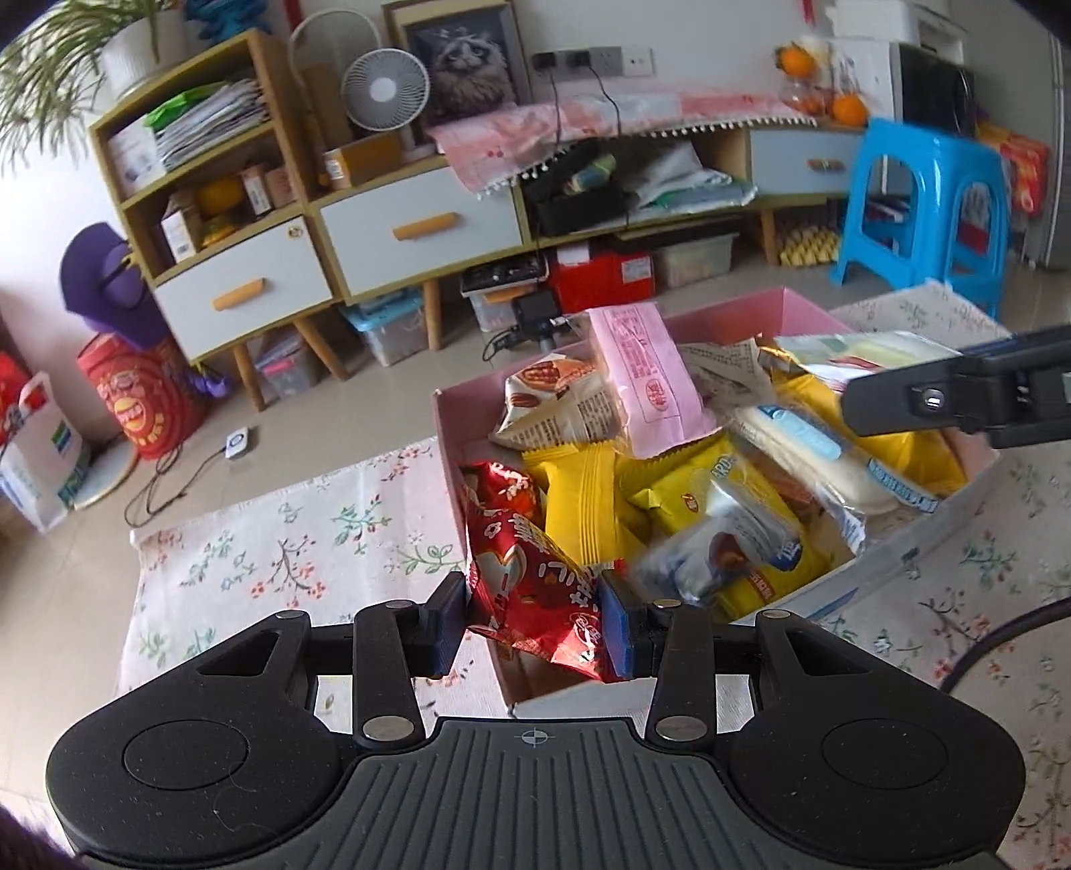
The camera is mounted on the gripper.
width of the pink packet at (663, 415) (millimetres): 36
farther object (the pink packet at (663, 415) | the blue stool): blue stool
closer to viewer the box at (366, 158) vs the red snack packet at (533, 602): red snack packet
